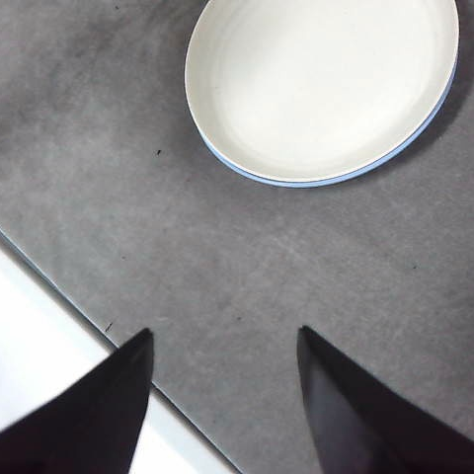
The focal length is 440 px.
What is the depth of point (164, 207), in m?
0.38
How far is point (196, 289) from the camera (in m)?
0.35
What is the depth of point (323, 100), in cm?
34.6
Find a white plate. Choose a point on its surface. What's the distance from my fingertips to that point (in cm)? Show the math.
Where the fingertips would meet: pixel (226, 342), depth ≈ 12.3 cm
White plate: pixel (324, 83), depth ≈ 34.9 cm
Ahead = object depth − fingertip depth = 34.9 − 12.3 = 22.6 cm
Right of the fingertips ≈ 7.8 cm
Down from the fingertips ≈ -14.9 cm
Straight-line distance = √(ahead² + right² + down²) = √(22.6² + 7.8² + (-14.9)²) = 28.2 cm
